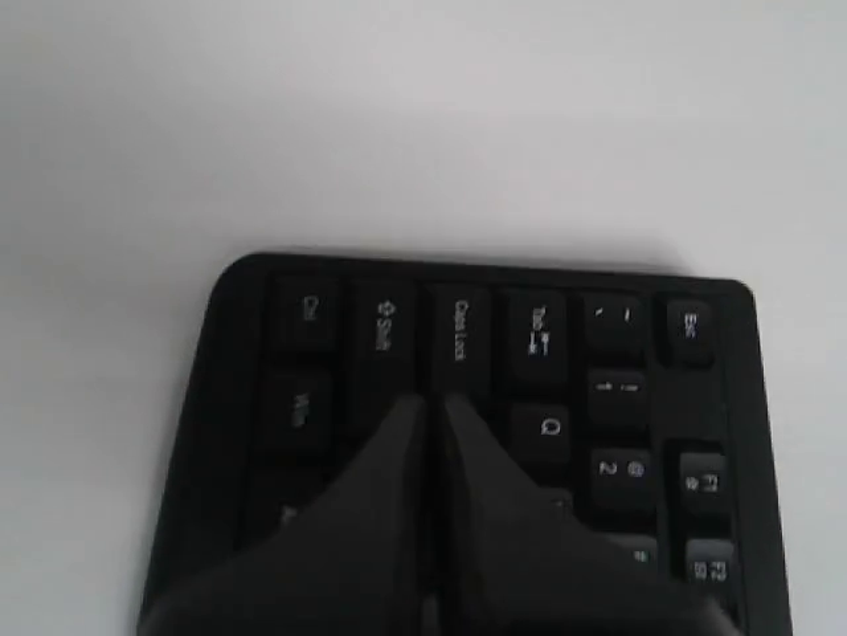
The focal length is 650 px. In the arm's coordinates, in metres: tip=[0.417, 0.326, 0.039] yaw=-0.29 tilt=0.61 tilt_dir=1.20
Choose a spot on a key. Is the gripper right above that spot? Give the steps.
Key: at (459, 354)
Where the gripper would land: (413, 469)
Error right in the image ≈ 0.010 m
Error up in the image ≈ 0.027 m
Image right, in the arm's axes = (cos(yaw), sin(yaw)) = (cos(-0.29), sin(-0.29)) = (0.958, -0.286)
Image up, in the arm's axes = (-sin(yaw), cos(yaw)) = (0.286, 0.958)
Move = error right × image right + error up × image up = 0.010 × (0.958, -0.286) + 0.027 × (0.286, 0.958) = (0.017, 0.023) m
Target = tip + move = (0.417, 0.326) + (0.017, 0.023) = (0.434, 0.349) m
Length of the move = √(0.017² + 0.023²) = 0.029 m
Lined up (within 0.02 m)? 0.029 ≥ 0.02, so no
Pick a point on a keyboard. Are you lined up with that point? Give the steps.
Keyboard: at (616, 383)
Where the gripper would land: (413, 469)
Error right in the image ≈ 0.047 m
Error up in the image ≈ 0.021 m
Image right, in the arm's axes = (cos(yaw), sin(yaw)) = (cos(-0.29), sin(-0.29)) = (0.958, -0.286)
Image up, in the arm's axes = (-sin(yaw), cos(yaw)) = (0.286, 0.958)
Move = error right × image right + error up × image up = 0.047 × (0.958, -0.286) + 0.021 × (0.286, 0.958) = (0.051, 0.007) m
Target = tip + move = (0.417, 0.326) + (0.051, 0.007) = (0.468, 0.333) m
Length of the move = √(0.051² + 0.007²) = 0.051 m
Lined up (within 0.02 m)? 0.051 ≥ 0.02, so no
